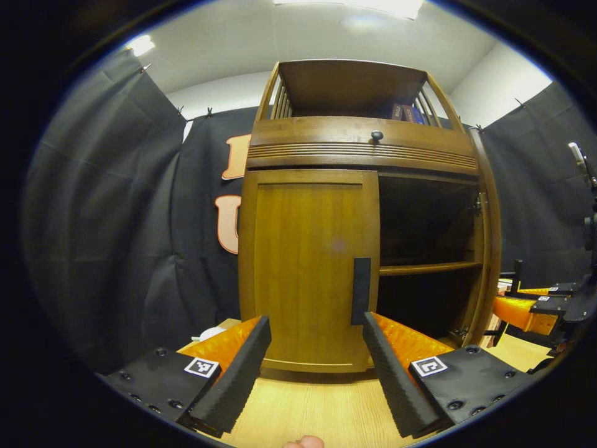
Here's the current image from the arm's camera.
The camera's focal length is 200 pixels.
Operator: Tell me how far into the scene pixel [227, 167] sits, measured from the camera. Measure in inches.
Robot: The distance from the camera to pixel [227, 167] is 37 inches.
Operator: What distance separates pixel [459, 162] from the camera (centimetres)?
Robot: From where the picture was taken, pixel [459, 162] is about 33 centimetres away.
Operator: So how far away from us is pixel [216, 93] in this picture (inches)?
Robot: Pixel [216, 93] sits 43 inches from the camera.
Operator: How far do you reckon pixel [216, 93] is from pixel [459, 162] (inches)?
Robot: Pixel [459, 162] lies at a distance from pixel [216, 93] of about 62 inches.
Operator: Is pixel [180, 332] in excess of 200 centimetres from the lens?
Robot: No.
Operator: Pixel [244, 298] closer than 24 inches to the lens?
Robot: Yes.
